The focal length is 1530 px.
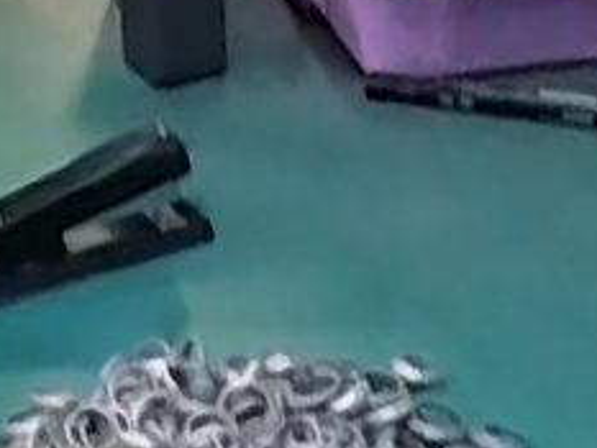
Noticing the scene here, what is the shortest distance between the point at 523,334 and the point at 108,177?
0.670 feet

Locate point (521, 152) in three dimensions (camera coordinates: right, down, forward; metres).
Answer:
(0.120, -0.039, 0.854)

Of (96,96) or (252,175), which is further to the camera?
(96,96)

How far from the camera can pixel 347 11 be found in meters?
0.874

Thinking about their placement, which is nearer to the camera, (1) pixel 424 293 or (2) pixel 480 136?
(1) pixel 424 293

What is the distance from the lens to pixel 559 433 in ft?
2.068

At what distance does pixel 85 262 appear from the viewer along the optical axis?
748mm

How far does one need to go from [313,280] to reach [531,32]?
274 millimetres

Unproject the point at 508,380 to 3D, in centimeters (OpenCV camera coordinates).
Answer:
(8.9, 6.7, 67.0)

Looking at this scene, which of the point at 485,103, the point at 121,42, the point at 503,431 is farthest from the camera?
the point at 121,42

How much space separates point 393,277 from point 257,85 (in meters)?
0.217

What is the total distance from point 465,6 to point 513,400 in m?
0.316

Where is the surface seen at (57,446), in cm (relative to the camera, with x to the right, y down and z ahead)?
(-9.2, 8.6, 58.4)

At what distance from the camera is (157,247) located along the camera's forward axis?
76.1 cm

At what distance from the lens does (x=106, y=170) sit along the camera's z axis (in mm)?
722

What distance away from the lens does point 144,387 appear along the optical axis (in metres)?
0.609

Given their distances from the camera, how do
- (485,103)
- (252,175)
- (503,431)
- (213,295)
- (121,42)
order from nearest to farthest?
1. (503,431)
2. (213,295)
3. (252,175)
4. (485,103)
5. (121,42)

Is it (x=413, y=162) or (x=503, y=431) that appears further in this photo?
(x=413, y=162)

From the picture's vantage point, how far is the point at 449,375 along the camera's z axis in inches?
26.34

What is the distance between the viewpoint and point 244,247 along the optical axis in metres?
0.765

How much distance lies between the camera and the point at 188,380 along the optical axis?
597mm

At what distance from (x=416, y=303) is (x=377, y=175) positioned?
0.130 meters

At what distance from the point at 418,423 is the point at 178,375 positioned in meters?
0.096
